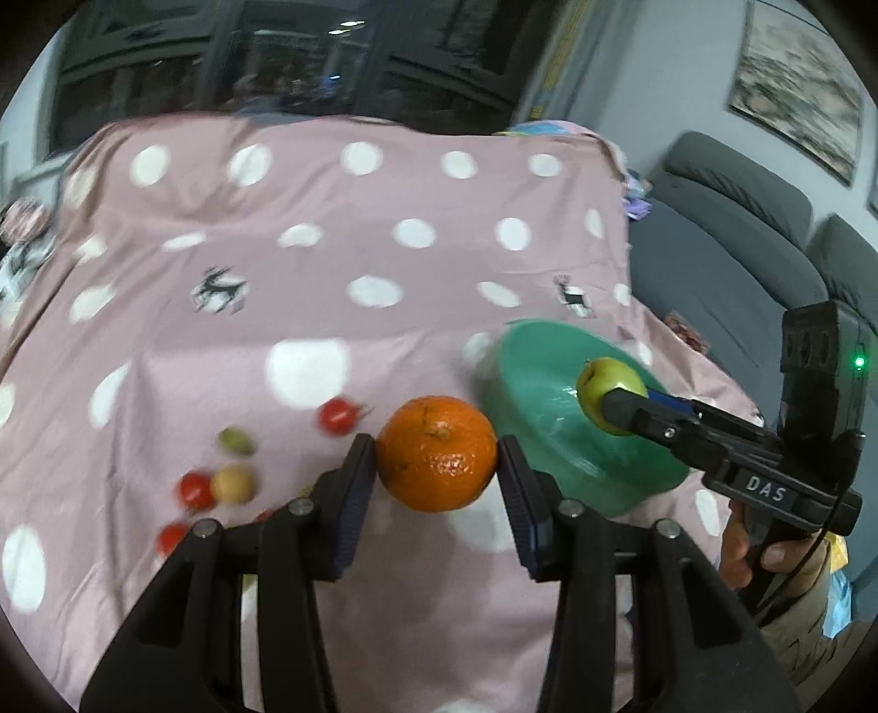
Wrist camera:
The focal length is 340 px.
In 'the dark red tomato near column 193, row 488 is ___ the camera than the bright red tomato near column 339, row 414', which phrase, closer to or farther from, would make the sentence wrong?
Farther from
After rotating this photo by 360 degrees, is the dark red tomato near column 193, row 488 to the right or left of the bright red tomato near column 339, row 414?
Left
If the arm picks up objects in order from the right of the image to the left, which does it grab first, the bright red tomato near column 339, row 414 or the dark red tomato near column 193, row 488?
The bright red tomato
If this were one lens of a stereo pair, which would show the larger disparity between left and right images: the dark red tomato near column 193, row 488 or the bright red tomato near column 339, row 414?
The dark red tomato
